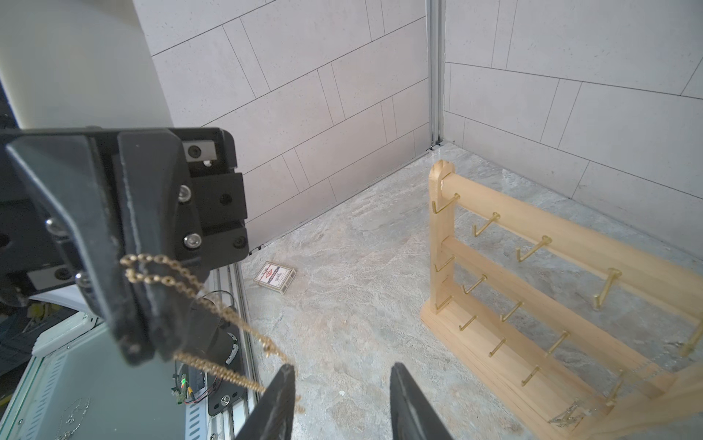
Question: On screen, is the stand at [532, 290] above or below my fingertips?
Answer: above

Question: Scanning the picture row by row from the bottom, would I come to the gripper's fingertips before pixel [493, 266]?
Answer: yes

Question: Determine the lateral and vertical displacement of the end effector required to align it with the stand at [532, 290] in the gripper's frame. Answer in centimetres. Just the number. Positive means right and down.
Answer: [19.3, 7.1]

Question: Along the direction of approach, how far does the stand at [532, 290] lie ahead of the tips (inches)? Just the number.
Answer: 5.4

